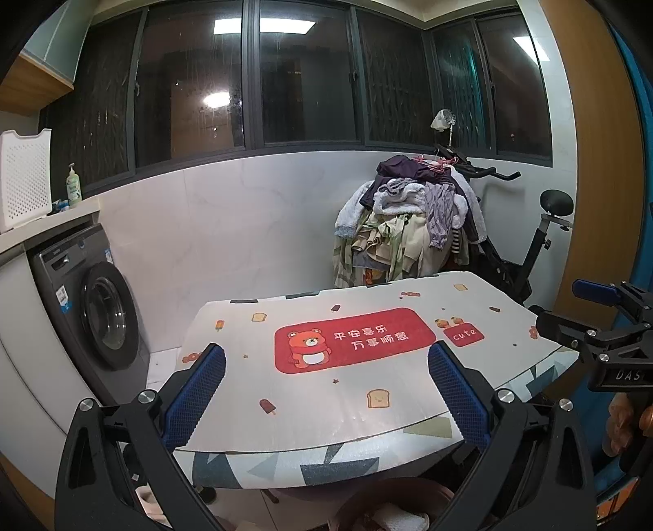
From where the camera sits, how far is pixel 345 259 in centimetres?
139.0

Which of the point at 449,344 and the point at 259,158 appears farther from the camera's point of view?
the point at 259,158

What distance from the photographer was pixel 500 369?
41.0 centimetres

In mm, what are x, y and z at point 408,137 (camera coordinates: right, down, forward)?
(658, -1047, 1695)

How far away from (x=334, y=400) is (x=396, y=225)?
33.40 inches

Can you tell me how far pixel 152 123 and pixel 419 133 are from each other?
6.246 feet

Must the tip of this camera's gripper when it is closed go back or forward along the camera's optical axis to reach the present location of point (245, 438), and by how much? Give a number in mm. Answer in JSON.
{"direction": "forward", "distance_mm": 206}

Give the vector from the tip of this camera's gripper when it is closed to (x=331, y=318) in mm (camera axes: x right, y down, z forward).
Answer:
(18, 90, 536)

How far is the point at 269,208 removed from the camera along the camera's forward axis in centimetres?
128.2

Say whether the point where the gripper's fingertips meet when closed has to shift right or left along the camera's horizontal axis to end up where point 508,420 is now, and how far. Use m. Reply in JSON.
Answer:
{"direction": "right", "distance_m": 0.059}

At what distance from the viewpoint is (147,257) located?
3.538ft

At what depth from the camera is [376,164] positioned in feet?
4.72

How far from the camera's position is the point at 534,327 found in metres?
0.50

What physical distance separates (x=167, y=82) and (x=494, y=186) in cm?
214.7

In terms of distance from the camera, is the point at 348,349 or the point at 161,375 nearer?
the point at 348,349

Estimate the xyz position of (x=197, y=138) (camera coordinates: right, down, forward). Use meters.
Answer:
(-0.714, -0.747, 1.136)

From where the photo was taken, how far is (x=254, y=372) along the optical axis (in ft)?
1.60

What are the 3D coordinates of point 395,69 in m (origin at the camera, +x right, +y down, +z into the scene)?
(0.552, -1.574, 1.429)

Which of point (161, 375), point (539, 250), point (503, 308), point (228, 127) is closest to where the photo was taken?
point (503, 308)

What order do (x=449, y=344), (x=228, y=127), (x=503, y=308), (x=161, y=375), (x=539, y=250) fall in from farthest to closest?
(x=228, y=127) > (x=161, y=375) > (x=539, y=250) > (x=503, y=308) > (x=449, y=344)

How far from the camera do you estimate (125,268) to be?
1.03 m

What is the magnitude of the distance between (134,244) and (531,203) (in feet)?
7.42

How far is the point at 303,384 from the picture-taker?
17.92 inches

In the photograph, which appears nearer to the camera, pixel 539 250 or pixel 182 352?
pixel 182 352

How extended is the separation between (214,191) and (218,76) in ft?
2.41

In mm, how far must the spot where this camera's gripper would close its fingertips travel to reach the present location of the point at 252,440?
337

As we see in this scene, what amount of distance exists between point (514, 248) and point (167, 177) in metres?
2.04
